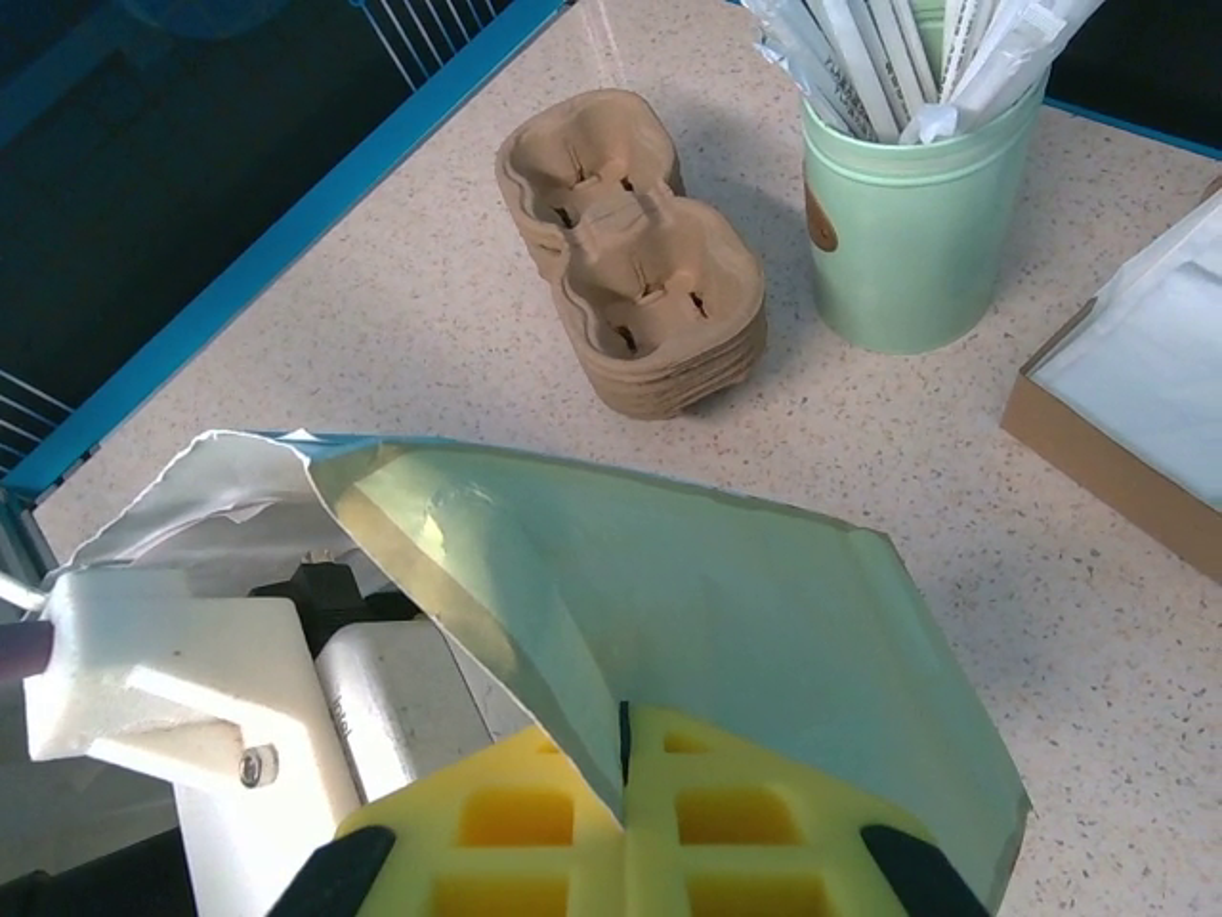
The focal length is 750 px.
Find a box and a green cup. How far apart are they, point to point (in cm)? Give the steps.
Box: at (1037, 419), depth: about 37.5 cm
Green cup: at (909, 220), depth: about 34.7 cm
Difference in the image plane: about 11.8 cm
Depth difference = 37.5 - 34.7 = 2.8 cm
Total distance = sqrt(difference in the image plane^2 + depth difference^2) = sqrt(11.8^2 + 2.8^2) = 12.1 cm
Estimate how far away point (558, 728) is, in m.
0.074
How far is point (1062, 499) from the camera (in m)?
0.383
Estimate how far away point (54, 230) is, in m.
0.574
